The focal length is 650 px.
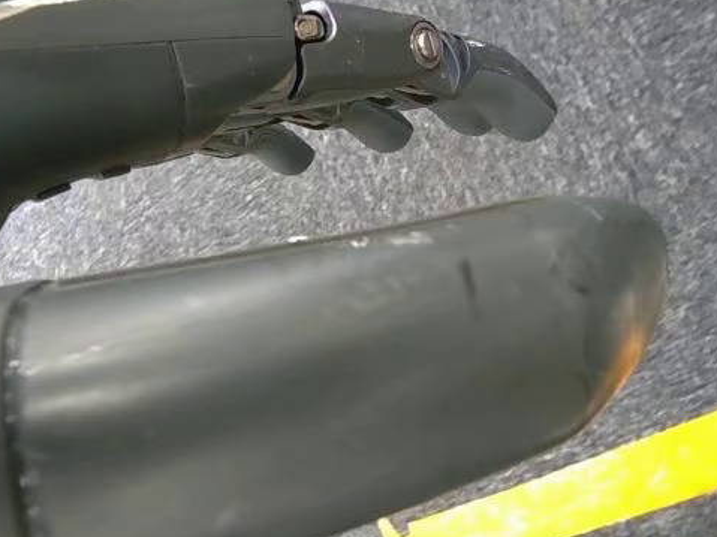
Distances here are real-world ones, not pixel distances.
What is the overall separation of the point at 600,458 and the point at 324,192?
0.47 meters

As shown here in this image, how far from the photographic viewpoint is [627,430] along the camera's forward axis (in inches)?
22.41

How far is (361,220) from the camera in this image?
0.80 m

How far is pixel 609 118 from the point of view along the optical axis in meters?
0.65

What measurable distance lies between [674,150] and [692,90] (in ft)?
0.21

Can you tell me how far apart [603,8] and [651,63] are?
3.65 inches

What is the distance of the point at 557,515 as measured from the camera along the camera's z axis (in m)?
0.58

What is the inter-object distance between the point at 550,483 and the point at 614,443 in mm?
71

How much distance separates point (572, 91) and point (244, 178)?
0.47 m

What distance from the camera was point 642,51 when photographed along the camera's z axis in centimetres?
64.9

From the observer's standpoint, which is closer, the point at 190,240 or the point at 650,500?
the point at 650,500

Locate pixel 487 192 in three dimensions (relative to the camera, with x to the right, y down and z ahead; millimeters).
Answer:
(143, -85, 711)

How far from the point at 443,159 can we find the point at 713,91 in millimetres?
287

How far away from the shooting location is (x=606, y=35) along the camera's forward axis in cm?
67.6

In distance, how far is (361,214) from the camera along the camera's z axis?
0.80 meters

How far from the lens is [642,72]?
644 millimetres

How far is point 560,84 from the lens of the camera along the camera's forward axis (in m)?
0.69

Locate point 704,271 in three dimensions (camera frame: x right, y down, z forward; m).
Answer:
(0.310, 0.003, 0.566)

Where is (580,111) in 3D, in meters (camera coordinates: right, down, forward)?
(0.235, -0.166, 0.672)
